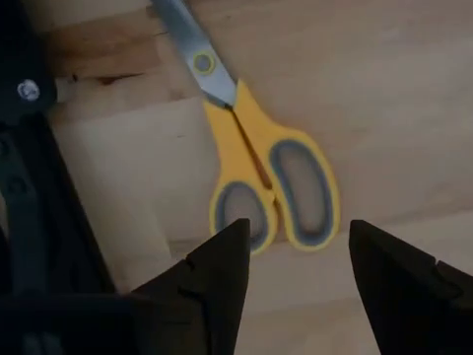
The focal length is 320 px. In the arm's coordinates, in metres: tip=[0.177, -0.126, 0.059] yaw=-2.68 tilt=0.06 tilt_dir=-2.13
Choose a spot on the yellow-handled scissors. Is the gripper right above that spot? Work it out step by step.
Yellow-handled scissors: at (256, 169)
Where the gripper would land: (286, 175)
Offset right in the picture: about -0.017 m
Offset up in the picture: about 0.005 m
Picture right, in the arm's axes = (cos(yaw), sin(yaw)) = (cos(-2.68), sin(-2.68)) = (-0.895, -0.445)
Picture up, in the arm's axes = (-sin(yaw), cos(yaw)) = (0.445, -0.895)
Move = offset right * picture right + offset up * picture up = -0.017 * (-0.895, -0.445) + 0.005 * (0.445, -0.895) = (0.017, 0.003) m
New position = tip + move = (0.177, -0.126) + (0.017, 0.003) = (0.194, -0.123) m
Distance to move = sqrt(0.017^2 + 0.003^2) = 0.017 m
Lined up (within 0.02 m)? 0.017 < 0.02, so yes
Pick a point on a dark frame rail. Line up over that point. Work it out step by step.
Dark frame rail: at (25, 197)
Where the gripper would land: (286, 175)
Offset right in the picture: about -0.136 m
Offset up in the picture: about -0.006 m
Picture right, in the arm's axes = (cos(yaw), sin(yaw)) = (cos(-2.68), sin(-2.68)) = (-0.895, -0.445)
Picture up, in the arm's axes = (-sin(yaw), cos(yaw)) = (0.445, -0.895)
Move = offset right * picture right + offset up * picture up = -0.136 * (-0.895, -0.445) + (-0.006) * (0.445, -0.895) = (0.119, 0.066) m
New position = tip + move = (0.177, -0.126) + (0.119, 0.066) = (0.296, -0.060) m
Distance to move = sqrt(0.119^2 + 0.066^2) = 0.136 m
Lined up to begin with (within 0.02 m)? 0.136 >= 0.02, so no
